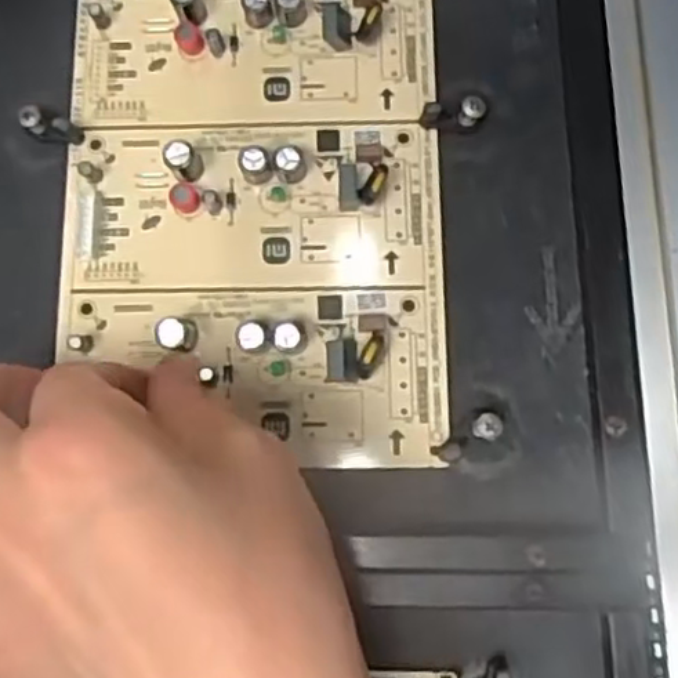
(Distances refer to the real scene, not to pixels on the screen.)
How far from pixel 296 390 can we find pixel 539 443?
7.8cm

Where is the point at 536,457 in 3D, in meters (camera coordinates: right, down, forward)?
(0.061, 0.035, 0.286)

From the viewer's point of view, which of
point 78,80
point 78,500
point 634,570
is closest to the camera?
point 78,500

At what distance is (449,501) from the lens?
28.4 centimetres

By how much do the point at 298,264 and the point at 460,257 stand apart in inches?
2.10

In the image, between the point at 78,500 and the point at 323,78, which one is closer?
the point at 78,500

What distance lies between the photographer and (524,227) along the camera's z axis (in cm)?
29.4

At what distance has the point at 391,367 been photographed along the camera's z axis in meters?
0.291

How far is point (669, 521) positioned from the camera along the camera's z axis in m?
0.278

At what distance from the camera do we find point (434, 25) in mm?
302

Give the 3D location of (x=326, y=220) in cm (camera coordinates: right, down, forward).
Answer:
(-0.4, -4.0, 29.6)

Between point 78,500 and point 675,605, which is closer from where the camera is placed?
point 78,500

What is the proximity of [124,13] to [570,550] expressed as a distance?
0.230 meters

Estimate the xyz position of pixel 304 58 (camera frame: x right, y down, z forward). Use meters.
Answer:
(-0.012, -0.098, 0.300)

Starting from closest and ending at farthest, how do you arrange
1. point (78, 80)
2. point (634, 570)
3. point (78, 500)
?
point (78, 500) < point (634, 570) < point (78, 80)

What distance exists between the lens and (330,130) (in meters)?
0.298

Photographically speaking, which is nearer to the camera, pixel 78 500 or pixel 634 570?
pixel 78 500

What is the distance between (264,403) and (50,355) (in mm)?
72

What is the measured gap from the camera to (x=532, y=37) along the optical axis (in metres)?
0.301

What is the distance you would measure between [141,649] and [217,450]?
4.5 cm

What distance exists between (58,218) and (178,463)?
0.423 ft

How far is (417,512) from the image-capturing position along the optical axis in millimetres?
283

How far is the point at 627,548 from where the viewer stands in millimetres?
273
